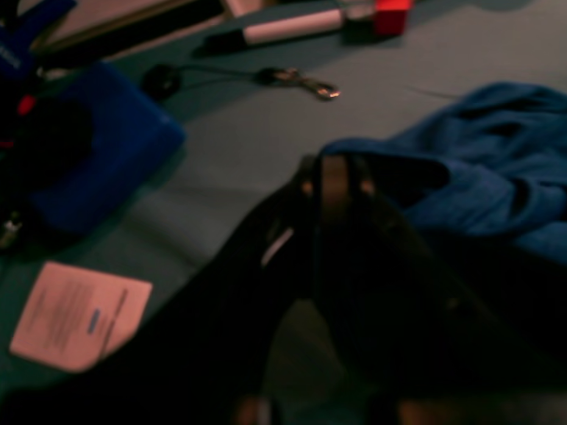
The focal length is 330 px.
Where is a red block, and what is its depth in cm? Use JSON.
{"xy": [391, 24], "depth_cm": 31.4}
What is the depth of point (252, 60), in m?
0.327
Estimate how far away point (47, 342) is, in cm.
24.9
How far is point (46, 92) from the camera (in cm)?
31.1
